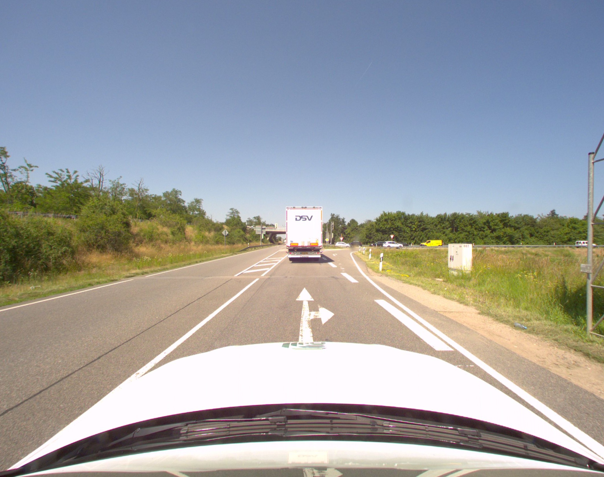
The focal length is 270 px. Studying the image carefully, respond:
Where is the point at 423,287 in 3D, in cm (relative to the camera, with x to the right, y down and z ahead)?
(394, 158, 870)

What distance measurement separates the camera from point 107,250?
62.9 ft

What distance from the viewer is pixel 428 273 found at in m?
12.2

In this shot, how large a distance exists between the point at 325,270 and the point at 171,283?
7.69m

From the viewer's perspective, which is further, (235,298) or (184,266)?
(184,266)

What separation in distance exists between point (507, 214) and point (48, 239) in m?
99.7

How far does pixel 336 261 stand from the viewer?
20672 millimetres

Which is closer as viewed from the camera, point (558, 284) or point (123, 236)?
point (558, 284)

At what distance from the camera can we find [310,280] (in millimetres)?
10429

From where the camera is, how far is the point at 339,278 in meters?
11.0

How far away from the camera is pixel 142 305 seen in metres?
6.58

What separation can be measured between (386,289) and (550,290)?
12.5 ft

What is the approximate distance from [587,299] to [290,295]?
6.52 m

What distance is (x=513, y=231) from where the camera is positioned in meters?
74.9

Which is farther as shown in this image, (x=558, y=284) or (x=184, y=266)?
(x=184, y=266)

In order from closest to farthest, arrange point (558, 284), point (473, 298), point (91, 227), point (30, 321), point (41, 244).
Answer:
point (30, 321), point (558, 284), point (473, 298), point (41, 244), point (91, 227)

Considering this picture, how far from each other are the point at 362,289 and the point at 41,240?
1619 centimetres

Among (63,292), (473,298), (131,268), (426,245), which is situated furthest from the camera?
(426,245)

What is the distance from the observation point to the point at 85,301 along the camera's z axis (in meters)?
7.02

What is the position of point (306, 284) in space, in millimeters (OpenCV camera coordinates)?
(157, 1611, 9503)

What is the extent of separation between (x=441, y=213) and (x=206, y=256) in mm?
74043

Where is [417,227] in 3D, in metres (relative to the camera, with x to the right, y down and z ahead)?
(32.89, -2.95, 76.51)

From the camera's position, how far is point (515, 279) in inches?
362
